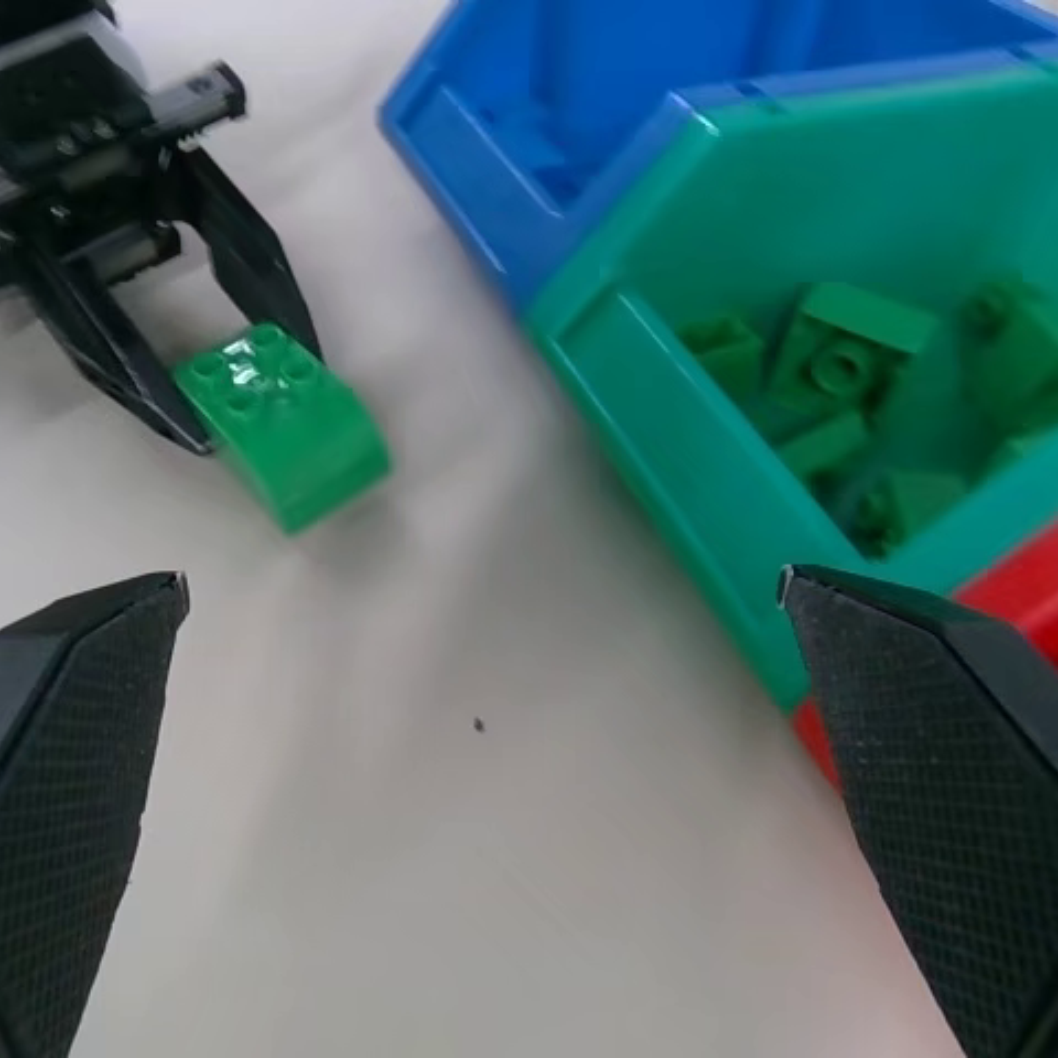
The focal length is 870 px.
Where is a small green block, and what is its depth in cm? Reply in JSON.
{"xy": [851, 340], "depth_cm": 22.0}
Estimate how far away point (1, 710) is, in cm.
6.6
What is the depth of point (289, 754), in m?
0.186
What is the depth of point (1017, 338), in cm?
23.3
